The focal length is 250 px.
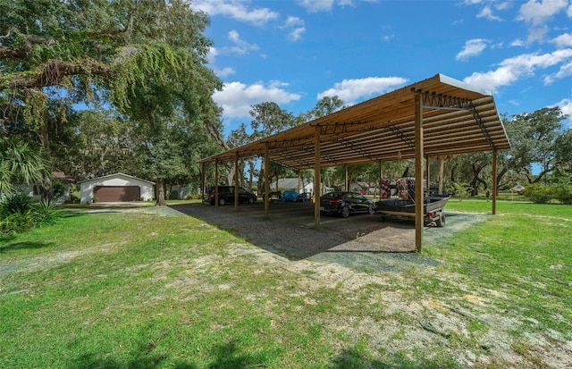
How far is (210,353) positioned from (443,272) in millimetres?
4107

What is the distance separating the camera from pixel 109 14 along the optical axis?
10.6 m

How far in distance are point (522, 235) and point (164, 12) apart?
16.5 meters

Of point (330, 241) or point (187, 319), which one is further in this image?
point (330, 241)

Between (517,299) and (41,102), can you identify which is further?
(41,102)

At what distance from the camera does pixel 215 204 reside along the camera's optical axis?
706 inches

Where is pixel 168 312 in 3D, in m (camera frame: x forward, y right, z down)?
(3.03, -1.43, 1.55)

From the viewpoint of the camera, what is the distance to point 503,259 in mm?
5109

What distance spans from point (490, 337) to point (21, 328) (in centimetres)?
499

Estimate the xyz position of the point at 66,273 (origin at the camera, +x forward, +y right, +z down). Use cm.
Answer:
(446, -392, 160)

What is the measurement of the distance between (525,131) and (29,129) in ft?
143

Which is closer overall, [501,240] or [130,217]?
[501,240]

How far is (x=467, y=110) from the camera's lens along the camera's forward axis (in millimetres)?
7887

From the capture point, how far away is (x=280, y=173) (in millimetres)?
31422

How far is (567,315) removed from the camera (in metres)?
2.96

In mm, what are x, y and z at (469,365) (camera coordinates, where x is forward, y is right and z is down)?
(2162, 1594, 1574)

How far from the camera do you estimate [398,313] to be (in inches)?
119

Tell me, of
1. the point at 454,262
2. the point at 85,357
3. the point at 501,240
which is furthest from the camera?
the point at 501,240

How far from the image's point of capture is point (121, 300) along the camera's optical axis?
336 cm

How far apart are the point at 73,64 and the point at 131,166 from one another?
110ft

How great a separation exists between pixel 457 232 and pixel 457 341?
21.5 feet

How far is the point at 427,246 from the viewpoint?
20.4 ft

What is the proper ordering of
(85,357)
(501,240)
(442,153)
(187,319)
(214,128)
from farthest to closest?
(214,128) → (442,153) → (501,240) → (187,319) → (85,357)
